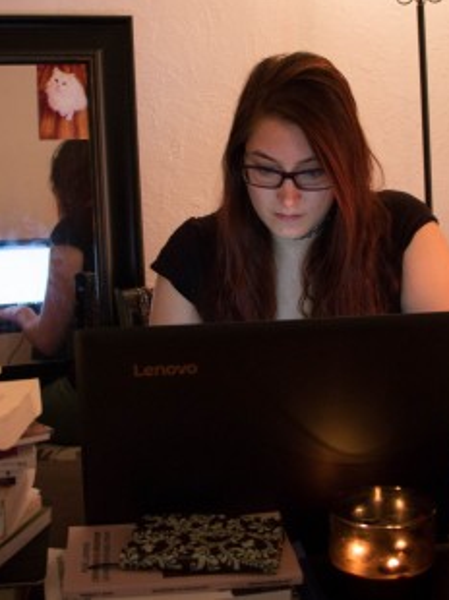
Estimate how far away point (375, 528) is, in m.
0.942
